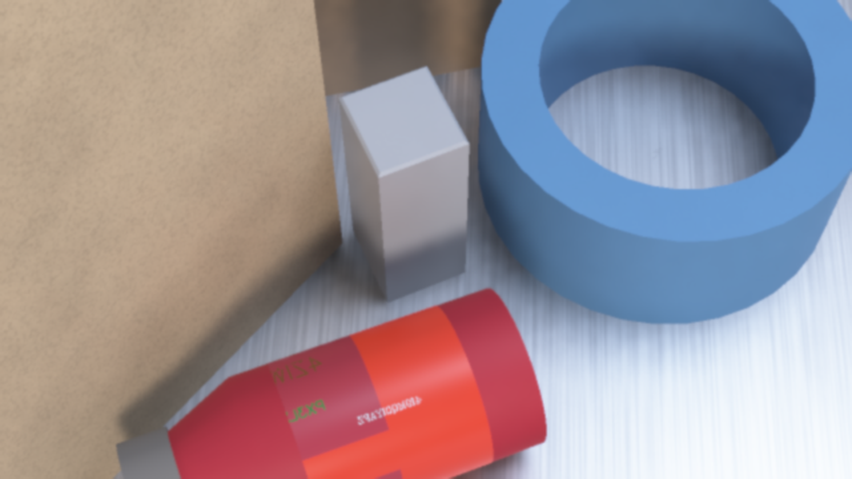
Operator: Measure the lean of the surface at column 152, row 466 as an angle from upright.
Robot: 87 degrees
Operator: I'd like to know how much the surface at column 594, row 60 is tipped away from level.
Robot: 90 degrees
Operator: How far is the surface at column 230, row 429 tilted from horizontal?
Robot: 24 degrees
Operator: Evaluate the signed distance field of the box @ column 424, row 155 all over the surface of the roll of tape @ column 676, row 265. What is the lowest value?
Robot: 1.4 centimetres
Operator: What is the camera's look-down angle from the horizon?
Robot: 60 degrees
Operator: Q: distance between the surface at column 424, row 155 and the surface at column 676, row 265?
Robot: 7.6 centimetres
